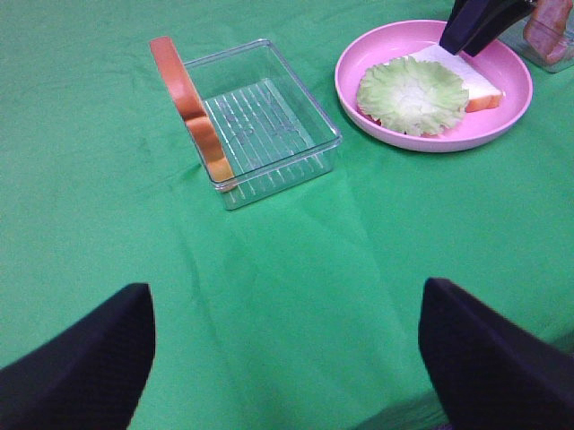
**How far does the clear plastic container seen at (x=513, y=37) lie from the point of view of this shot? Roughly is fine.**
22 inches

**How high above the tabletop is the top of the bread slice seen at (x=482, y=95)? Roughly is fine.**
1 inch

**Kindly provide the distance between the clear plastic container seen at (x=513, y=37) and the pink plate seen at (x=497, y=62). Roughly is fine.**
3 inches

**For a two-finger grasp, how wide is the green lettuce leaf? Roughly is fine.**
5 inches

